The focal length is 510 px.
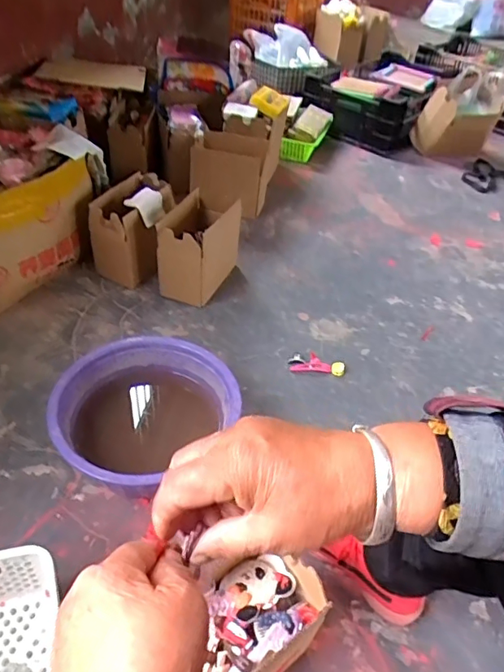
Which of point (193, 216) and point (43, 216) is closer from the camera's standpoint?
point (43, 216)

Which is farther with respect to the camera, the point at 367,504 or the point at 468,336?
the point at 468,336

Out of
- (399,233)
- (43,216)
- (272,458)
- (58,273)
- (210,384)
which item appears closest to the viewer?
(272,458)

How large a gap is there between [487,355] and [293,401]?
0.47 metres

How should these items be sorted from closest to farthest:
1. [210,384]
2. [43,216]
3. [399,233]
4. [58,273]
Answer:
[210,384], [43,216], [58,273], [399,233]

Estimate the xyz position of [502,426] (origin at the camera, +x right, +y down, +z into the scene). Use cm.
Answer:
(13.6, 4.9, 27.7)

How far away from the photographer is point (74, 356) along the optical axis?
1038mm

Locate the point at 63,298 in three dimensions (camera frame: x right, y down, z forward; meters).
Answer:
(-0.435, -0.085, 1.175)

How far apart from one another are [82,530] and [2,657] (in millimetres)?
181

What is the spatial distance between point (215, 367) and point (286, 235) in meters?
0.69

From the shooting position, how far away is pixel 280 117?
1.64m

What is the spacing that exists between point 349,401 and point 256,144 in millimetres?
880

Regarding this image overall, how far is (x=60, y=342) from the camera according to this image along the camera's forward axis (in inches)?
41.65

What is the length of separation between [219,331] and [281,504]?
87.6 cm

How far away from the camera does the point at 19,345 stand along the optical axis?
3.424 feet

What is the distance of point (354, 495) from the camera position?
25.4 centimetres

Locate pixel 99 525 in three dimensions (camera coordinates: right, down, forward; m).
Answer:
(-0.230, 0.287, 0.771)

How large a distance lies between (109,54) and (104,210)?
1457 millimetres

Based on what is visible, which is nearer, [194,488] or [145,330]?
[194,488]

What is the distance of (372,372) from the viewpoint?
105.7 centimetres

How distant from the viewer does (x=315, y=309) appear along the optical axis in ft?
3.94

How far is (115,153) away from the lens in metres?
1.55

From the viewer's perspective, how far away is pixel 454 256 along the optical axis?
1.44 m
